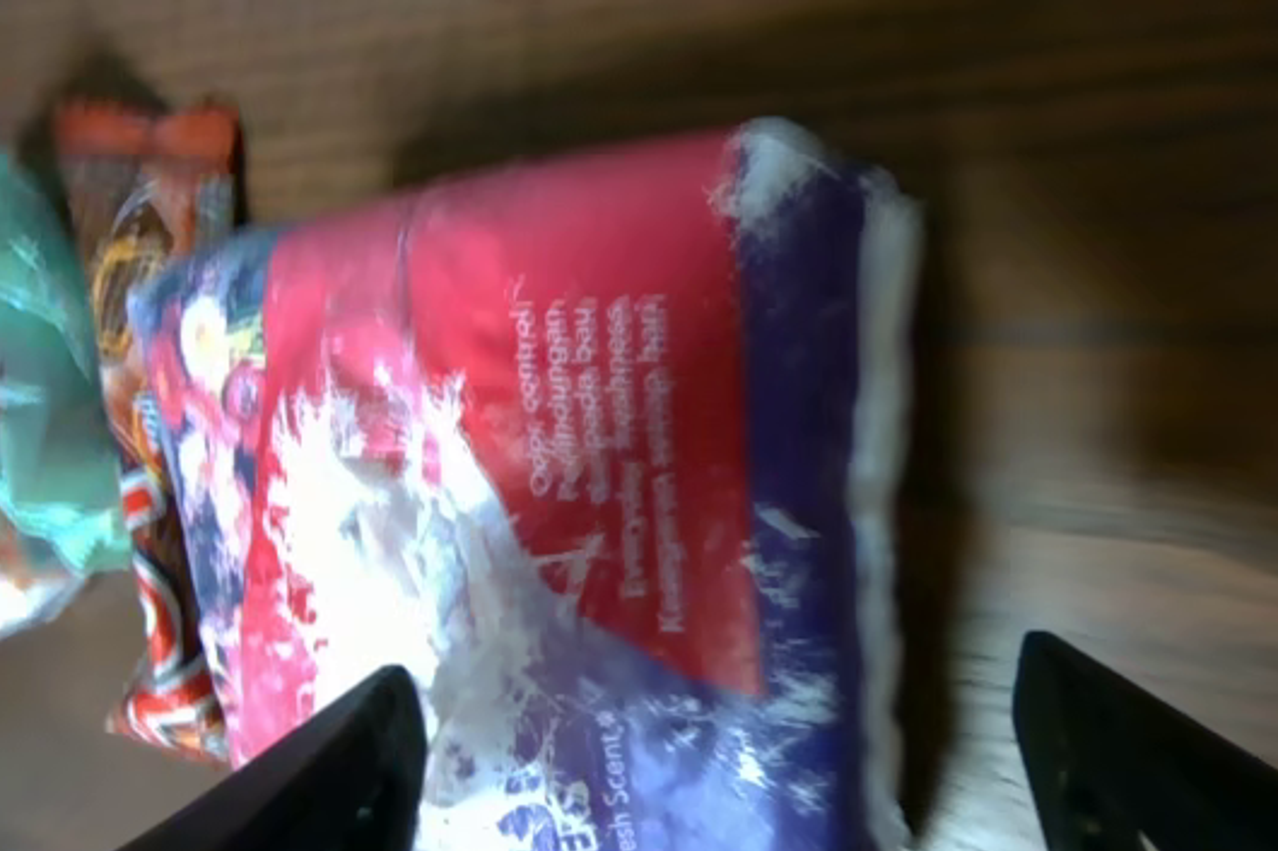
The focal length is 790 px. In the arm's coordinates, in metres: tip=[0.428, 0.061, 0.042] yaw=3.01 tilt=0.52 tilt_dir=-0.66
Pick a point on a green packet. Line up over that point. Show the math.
Green packet: pixel (18, 418)
Going straight down, the gripper lands at: (827, 577)
Offset right in the image ≈ -0.197 m
Offset up in the image ≈ 0.019 m
Image right, in the arm's axes = (cos(yaw), sin(yaw)) = (cos(3.01), sin(3.01)) = (-0.991, 0.131)
Image up, in the arm's axes = (-sin(yaw), cos(yaw)) = (-0.131, -0.991)
Move = offset right · image right + offset up · image up = -0.197 · (-0.991, 0.131) + 0.019 · (-0.131, -0.991) = (0.193, -0.045) m
Target = tip + move = (0.428, 0.061) + (0.193, -0.045) = (0.621, 0.016) m
Length of the move = √(0.193² + (-0.045)²) = 0.198 m
Lined up before moving (within 0.02 m)? 0.198 ≥ 0.02, so no
